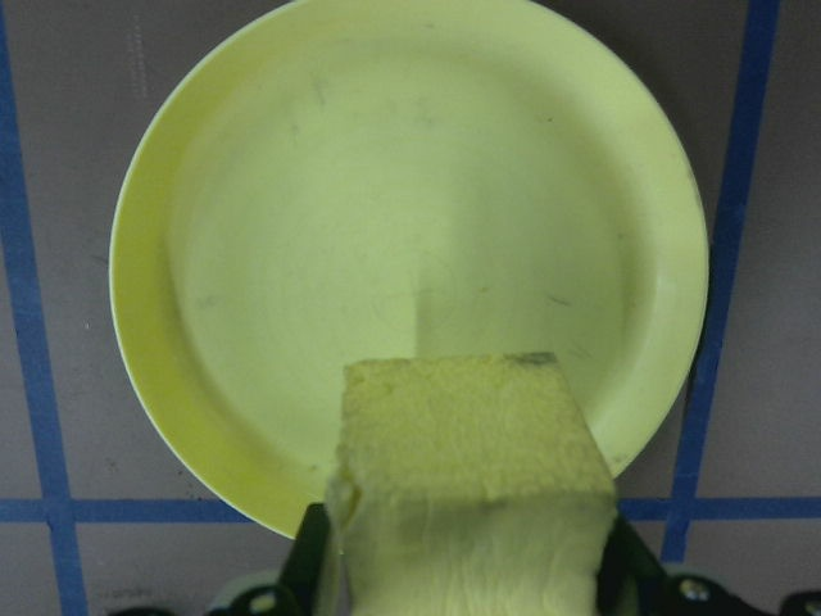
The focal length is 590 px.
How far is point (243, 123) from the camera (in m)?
0.18
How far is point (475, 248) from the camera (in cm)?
19.6
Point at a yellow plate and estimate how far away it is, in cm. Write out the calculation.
Location: (377, 179)
Endpoints: (114, 301), (697, 191)
Size in pixels = √((697 - 114)² + (301 - 191)²) = 593 px
Physical size ≈ 18.1 cm
Distance = focal length · physical size / size in pixels = 590 · 18.1 / 593 = 18.0 cm
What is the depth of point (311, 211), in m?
0.19
